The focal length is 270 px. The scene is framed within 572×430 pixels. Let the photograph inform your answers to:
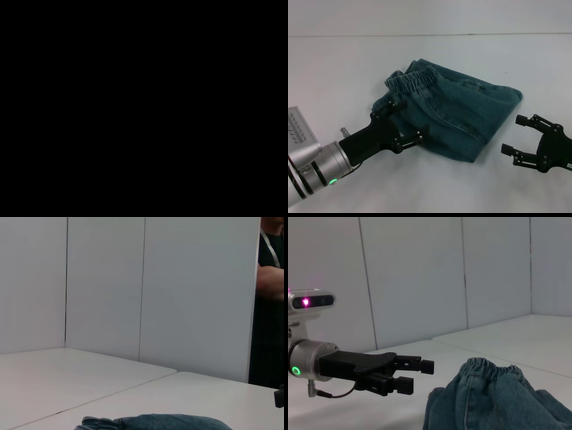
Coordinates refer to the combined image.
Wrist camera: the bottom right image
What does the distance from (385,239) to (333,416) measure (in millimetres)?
603

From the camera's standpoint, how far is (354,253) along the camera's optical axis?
0.848 m

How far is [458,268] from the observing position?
104.0 cm

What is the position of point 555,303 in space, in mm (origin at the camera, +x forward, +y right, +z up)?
(1160, 525, 90)

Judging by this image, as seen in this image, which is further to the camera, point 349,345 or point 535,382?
point 349,345

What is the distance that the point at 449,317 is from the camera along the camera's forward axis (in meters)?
1.048

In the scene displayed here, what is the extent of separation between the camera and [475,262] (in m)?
1.076

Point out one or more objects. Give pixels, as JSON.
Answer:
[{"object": "shorts", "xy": [501, 399]}]

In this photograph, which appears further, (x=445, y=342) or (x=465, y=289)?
(x=465, y=289)

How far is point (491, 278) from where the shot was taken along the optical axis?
1123mm

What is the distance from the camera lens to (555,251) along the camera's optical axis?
1121 millimetres

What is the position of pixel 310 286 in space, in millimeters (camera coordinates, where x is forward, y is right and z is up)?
(798, -359, 110)

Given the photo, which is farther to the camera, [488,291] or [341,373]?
[488,291]

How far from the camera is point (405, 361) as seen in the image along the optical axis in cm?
43.1

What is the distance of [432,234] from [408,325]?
33.5 centimetres

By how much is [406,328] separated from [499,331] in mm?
348

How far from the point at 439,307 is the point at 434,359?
323 mm

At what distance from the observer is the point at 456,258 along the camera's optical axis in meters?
1.029
